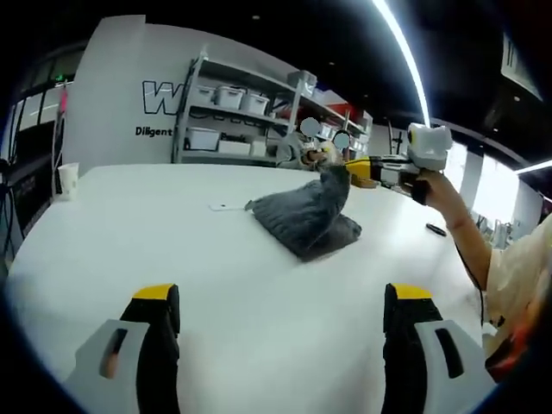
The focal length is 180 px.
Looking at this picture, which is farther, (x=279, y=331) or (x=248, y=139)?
(x=248, y=139)

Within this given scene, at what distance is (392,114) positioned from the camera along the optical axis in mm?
4228

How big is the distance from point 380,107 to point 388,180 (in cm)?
541.7

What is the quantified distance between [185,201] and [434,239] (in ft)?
2.637

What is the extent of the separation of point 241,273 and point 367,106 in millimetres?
5668

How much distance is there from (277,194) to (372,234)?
0.265 meters

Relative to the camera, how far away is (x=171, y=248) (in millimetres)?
221

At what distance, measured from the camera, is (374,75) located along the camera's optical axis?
100.81 inches

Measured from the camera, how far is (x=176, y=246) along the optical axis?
0.230m

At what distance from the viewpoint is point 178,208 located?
1.146 ft

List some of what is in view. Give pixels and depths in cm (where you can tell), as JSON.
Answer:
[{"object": "small white card", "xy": [222, 206], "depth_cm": 40.5}, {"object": "white table", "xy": [130, 241], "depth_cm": 20.3}, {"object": "folded grey towel", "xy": [304, 218], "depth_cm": 31.2}, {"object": "white cup", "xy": [67, 179]}]

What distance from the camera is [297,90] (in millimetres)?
2330

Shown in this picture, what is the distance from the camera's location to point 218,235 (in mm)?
290

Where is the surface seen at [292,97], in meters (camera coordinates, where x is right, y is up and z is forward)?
(0.224, 1.861, 2.712)

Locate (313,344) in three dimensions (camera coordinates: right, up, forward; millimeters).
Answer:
(32, -129, 132)

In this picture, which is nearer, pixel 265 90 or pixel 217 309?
pixel 217 309

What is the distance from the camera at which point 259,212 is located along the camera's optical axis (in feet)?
1.225

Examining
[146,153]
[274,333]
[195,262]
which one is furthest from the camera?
[146,153]
